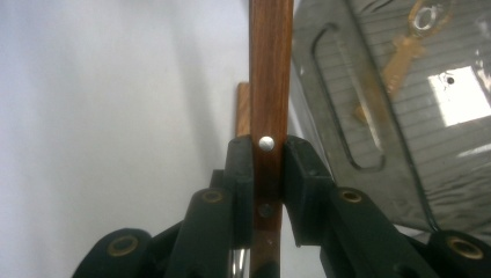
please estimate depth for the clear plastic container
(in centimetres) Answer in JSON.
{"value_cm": 20.1}
